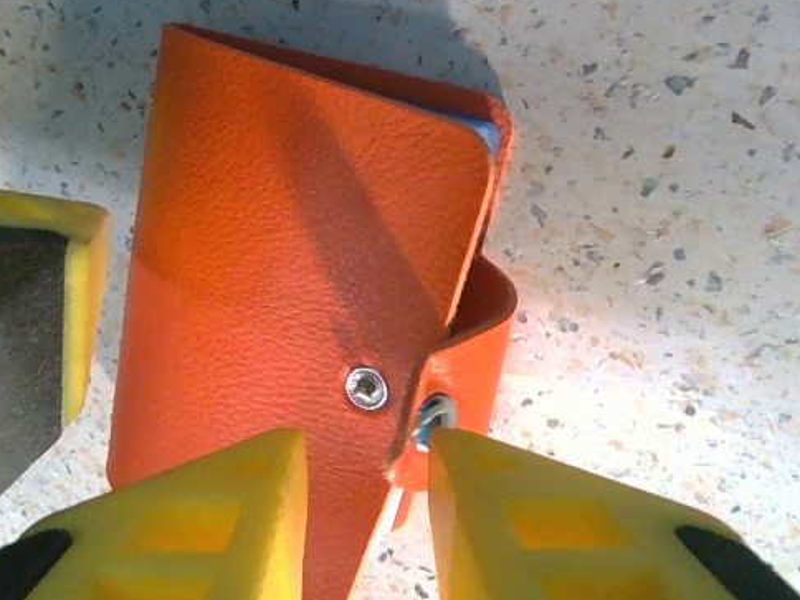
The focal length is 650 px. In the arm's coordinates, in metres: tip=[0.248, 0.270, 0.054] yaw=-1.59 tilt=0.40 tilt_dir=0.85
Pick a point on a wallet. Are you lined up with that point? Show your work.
Wallet: at (319, 190)
Going straight down, the gripper lands at: (401, 400)
Gap right in the image: about -0.015 m
Gap up in the image: about 0.036 m
Image right, in the arm's axes = (cos(yaw), sin(yaw)) = (cos(-1.59), sin(-1.59)) = (-0.019, -1.000)
Image up, in the arm's axes = (-sin(yaw), cos(yaw)) = (1.000, -0.019)
Move = gap right * image right + gap up * image up = -0.015 * (-0.019, -1.000) + 0.036 * (1.000, -0.019) = (0.036, 0.014) m
New position = tip + move = (0.248, 0.270) + (0.036, 0.014) = (0.284, 0.284) m
Length of the move = sqrt(0.036^2 + 0.014^2) = 0.039 m
Lined up (within 0.02 m)? 0.039 >= 0.02, so no
